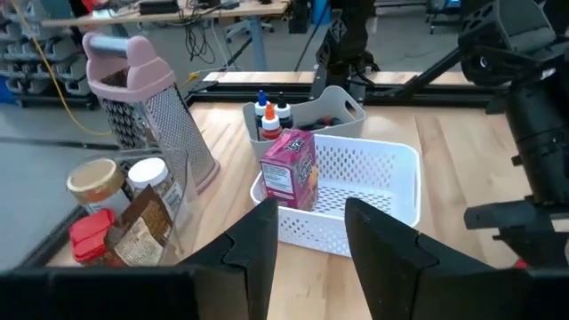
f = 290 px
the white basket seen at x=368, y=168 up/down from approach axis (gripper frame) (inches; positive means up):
-3.9
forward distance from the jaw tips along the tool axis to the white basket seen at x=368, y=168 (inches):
12.1
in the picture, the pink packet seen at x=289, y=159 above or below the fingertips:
above
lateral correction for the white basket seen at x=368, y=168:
right
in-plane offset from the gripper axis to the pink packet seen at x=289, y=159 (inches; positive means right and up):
[-0.3, -2.0]
